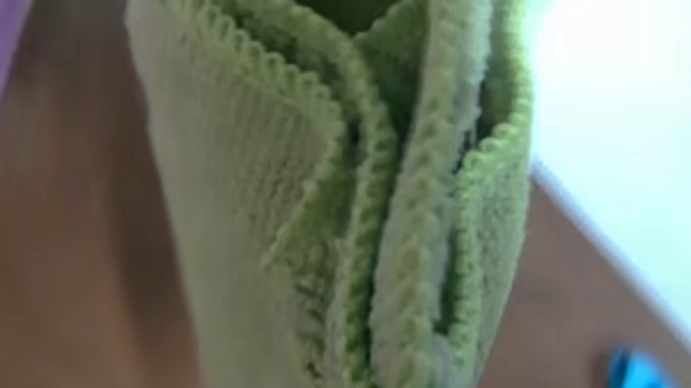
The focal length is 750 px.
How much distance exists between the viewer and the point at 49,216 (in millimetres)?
280

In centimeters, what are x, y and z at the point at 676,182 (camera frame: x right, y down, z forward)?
(24.5, -0.8, 53.8)

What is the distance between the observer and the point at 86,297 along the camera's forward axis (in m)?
0.286

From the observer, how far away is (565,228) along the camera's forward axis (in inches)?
21.29

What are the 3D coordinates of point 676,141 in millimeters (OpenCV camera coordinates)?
(230, -37, 504)

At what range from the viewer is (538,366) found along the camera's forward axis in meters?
0.492

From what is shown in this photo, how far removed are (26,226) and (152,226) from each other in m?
0.050

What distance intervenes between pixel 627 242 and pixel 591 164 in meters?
0.103

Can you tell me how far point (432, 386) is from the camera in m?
0.068

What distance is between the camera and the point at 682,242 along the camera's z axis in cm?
59.1

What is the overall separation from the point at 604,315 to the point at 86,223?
0.414m

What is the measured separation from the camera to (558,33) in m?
0.453

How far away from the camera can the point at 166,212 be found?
0.313 m

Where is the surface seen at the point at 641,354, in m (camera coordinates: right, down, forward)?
(0.242, 0.131, 0.600)

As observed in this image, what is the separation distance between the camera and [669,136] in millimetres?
502
